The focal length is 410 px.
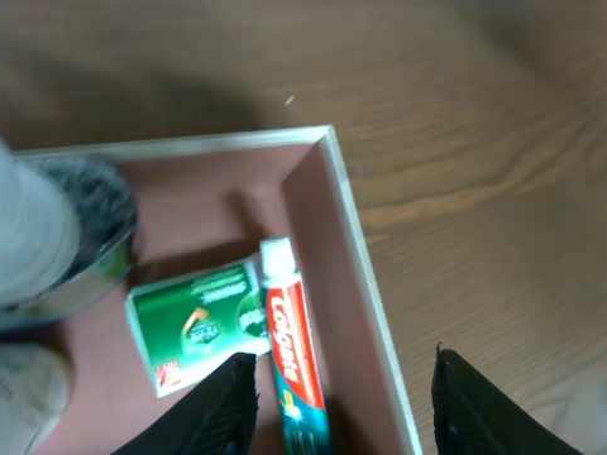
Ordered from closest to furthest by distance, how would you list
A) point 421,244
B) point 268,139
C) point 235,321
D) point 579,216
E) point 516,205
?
1. point 268,139
2. point 235,321
3. point 421,244
4. point 516,205
5. point 579,216

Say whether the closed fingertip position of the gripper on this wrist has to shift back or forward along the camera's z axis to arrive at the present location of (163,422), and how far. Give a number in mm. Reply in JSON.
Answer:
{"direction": "back", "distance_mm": 31}

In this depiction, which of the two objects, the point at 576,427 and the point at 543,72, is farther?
the point at 543,72

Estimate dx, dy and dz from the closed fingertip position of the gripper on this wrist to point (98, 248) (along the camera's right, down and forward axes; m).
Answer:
(-0.078, -0.027, 0.054)

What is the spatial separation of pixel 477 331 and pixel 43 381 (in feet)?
0.913

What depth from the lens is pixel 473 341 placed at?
0.308m

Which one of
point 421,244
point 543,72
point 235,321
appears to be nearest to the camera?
point 235,321

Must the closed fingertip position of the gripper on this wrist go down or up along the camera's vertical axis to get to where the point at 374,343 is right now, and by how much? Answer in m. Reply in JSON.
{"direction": "down", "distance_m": 0.021}

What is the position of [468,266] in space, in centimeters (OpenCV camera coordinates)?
(13.3, 3.1, 32.1)

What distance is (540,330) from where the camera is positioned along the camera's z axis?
0.331m

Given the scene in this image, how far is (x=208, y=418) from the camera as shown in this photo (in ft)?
0.216

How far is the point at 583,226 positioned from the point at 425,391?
234 mm

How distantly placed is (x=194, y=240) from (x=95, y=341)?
0.248 ft

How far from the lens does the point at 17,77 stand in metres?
0.247

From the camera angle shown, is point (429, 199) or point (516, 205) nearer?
point (429, 199)

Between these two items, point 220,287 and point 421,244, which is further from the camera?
point 421,244

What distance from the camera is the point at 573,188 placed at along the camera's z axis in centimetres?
37.9

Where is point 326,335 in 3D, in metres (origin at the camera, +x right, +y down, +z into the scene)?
(0.015, 0.067, 0.253)

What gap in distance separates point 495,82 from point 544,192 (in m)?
0.114

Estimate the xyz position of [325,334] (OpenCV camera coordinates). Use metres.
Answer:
(0.014, 0.066, 0.255)

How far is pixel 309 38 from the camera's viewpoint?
1.039 feet

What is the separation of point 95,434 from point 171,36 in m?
0.245

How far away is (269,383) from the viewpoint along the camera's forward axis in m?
0.254

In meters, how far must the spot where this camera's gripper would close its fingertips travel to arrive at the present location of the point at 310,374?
0.134

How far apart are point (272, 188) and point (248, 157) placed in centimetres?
6.8

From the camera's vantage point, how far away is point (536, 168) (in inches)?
14.50

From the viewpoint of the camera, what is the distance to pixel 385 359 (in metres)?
0.188
